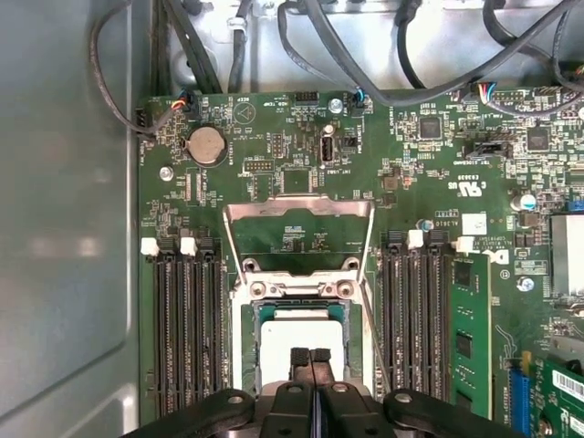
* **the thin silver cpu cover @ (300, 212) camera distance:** 7.8 inches
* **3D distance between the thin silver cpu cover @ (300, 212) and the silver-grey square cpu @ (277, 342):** 2.7 inches
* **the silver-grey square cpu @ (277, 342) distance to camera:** 7.4 inches
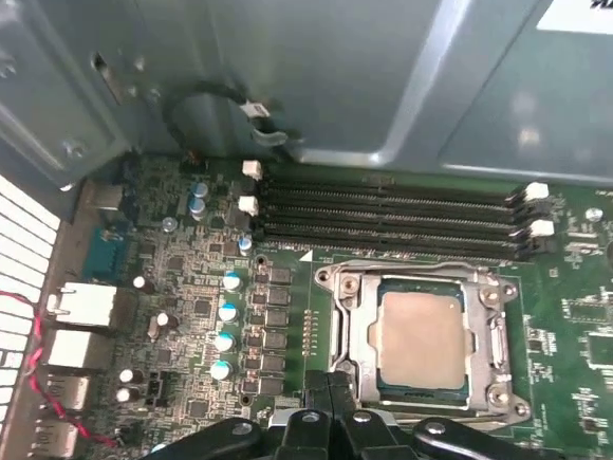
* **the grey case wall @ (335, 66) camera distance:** 6.7 inches
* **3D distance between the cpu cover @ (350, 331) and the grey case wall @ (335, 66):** 4.6 inches
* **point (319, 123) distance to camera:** 8.2 inches
